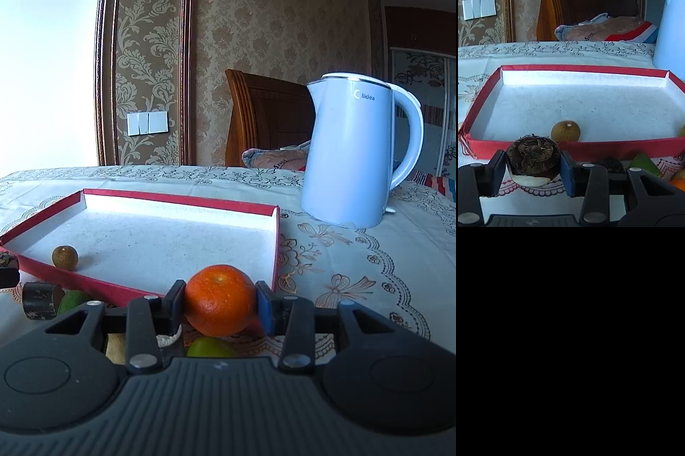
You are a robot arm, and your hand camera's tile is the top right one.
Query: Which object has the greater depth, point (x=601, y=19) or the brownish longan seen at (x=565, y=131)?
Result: Point (x=601, y=19).
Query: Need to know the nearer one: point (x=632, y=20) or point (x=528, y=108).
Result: Point (x=528, y=108).
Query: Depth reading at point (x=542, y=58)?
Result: 19.1 inches.
